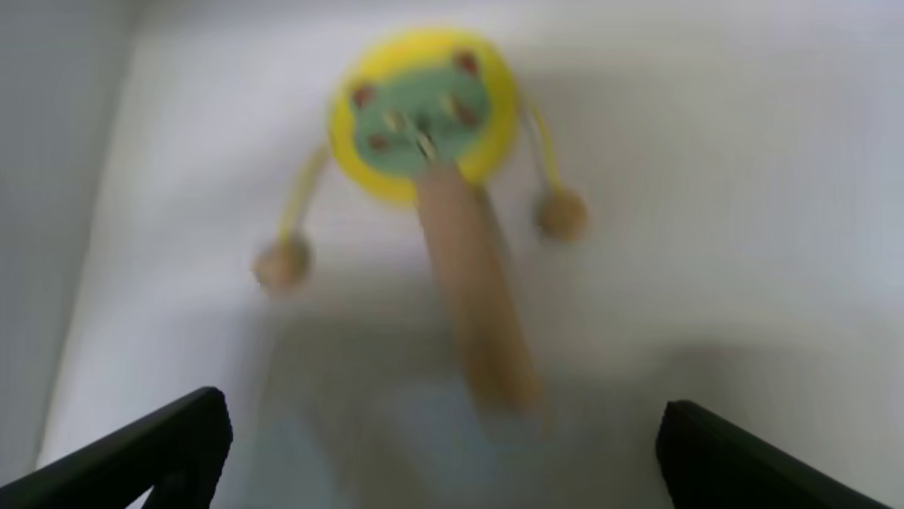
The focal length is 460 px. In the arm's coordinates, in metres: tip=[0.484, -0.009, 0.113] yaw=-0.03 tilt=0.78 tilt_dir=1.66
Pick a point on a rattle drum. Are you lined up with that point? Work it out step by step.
Rattle drum: pixel (423, 127)
Going straight down, the gripper lands at: (457, 400)
Gap right in the picture ≈ -0.012 m
Gap up in the picture ≈ 0.075 m
Picture right, in the arm's axes = (cos(yaw), sin(yaw)) = (cos(-0.03), sin(-0.03)) = (1.000, -0.030)
Picture up, in the arm's axes = (-sin(yaw), cos(yaw)) = (0.030, 1.000)
Move = gap right × picture right + gap up × picture up = -0.012 × (1.000, -0.030) + 0.075 × (0.030, 1.000) = (-0.010, 0.075) m
Target = tip + move = (0.484, -0.009) + (-0.010, 0.075) = (0.474, 0.066) m
Length of the move = √((-0.010)² + 0.075²) = 0.076 m
Lined up (within 0.02 m)? 0.076 ≥ 0.02, so no
